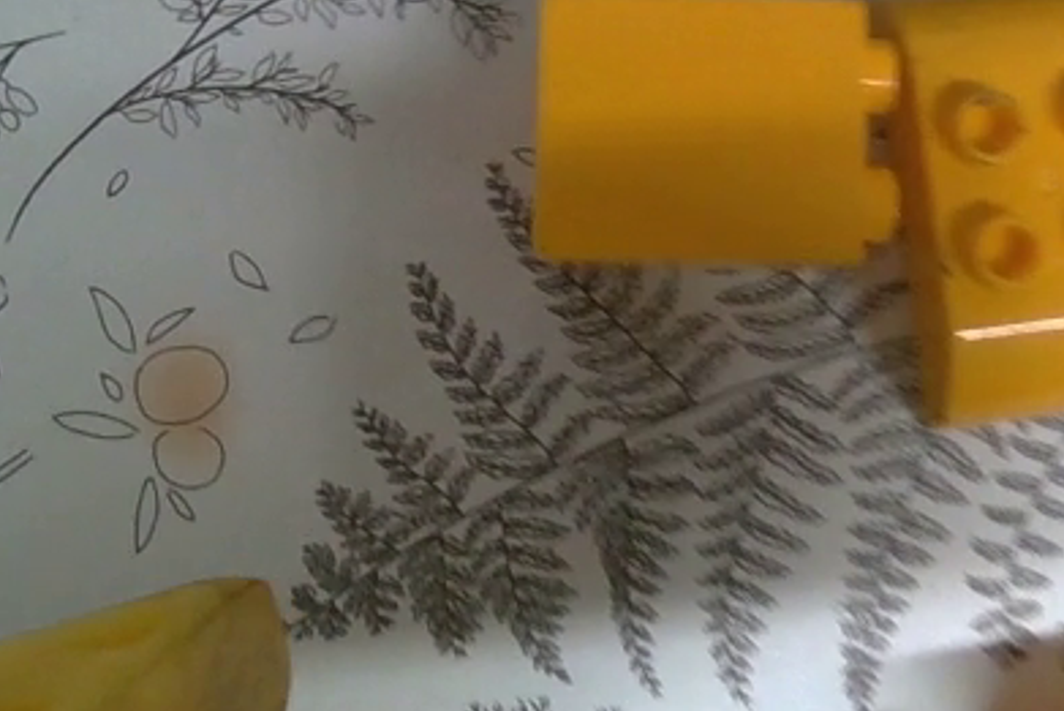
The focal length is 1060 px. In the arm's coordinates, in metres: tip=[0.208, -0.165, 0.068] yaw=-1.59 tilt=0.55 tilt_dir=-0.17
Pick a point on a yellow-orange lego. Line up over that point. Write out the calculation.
Yellow-orange lego: at (1043, 273)
Spot straight below the gripper: (672, 514)
Error right in the image ~ 0.047 m
Error up in the image ~ 0.033 m
Image right, in the arm's axes = (cos(yaw), sin(yaw)) = (cos(-1.59), sin(-1.59)) = (-0.019, -1.000)
Image up, in the arm's axes = (-sin(yaw), cos(yaw)) = (1.000, -0.019)
Move = error right * image right + error up * image up = 0.047 * (-0.019, -1.000) + 0.033 * (1.000, -0.019) = (0.032, -0.048) m
Target = tip + move = (0.208, -0.165) + (0.032, -0.048) = (0.240, -0.213) m
Length of the move = sqrt(0.032**2 + (-0.048)**2) = 0.058 m
Lined up to begin with (within 0.02 m)? 0.058 >= 0.02, so no
